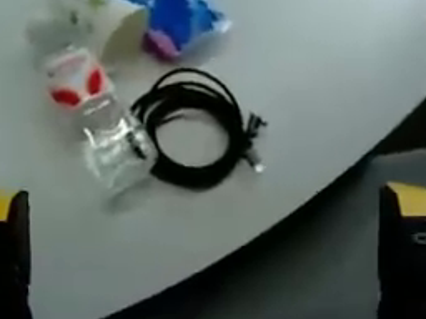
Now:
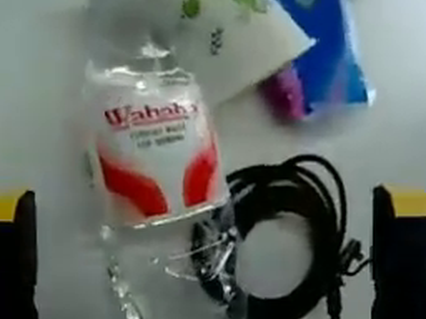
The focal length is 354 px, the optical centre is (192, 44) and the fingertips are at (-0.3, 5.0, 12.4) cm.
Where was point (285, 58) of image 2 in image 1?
[119, 21]
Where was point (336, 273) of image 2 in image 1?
[247, 139]
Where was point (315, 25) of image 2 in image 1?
[164, 0]
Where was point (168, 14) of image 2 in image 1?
[68, 27]
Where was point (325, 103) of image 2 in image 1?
[190, 41]
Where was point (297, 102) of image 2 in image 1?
[168, 46]
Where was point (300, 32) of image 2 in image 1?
[131, 5]
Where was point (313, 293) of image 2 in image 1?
[234, 156]
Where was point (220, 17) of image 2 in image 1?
[87, 17]
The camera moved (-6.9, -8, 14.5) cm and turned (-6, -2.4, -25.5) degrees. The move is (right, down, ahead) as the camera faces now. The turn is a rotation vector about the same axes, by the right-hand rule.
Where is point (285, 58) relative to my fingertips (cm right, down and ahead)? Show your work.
Match in image 1: (119, 21)
Lens distortion: small
Without the rotation = (119, 21) rotated by (6, 2.4, 25.5) degrees = (158, -42)
Shift in x = 158 - 285 = -127 px
Pixels from centre = 158 - 192 = -34 px
Depth = (focal length · move right - pixels from centre · move ahead) / shift = (354 · (-6.9) - (-34) · 14.5) / (-127) = (-2442.6 - (-493)) / (-127) = -1949.6 / (-127) = 15.4 cm
Right of the camera = (x - centre x) · depth / focal length = (285 - 192) · 15.4 / 354 = 4.0 cm
Down from the camera = (y - centre y) · depth / focal length = (58 - 44) · 15.4 / 354 = 0.6 cm
From the fingertips = (right, down, depth) - fingertips = (4.0, 0.6, 15.4) - (-0.3, 5.0, 12.4) = (4.3, -4.4, 3.0) cm
Between the fingers? no
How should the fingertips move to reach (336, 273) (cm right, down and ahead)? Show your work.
Match in image 1: (247, 139)
Lens distortion: too large to triangulate
Depth by eye ≈ 18.7 cm
Right of the camera ≈ 9.7 cm
Down from the camera ≈ 15.4 cm
From the fingertips = (right, down, depth) - fingertips = (9.7, 15.4, 18.7) - (-0.3, 5.0, 12.4) = (10.0, 10.4, 6.3) cm
Between the fingers? no
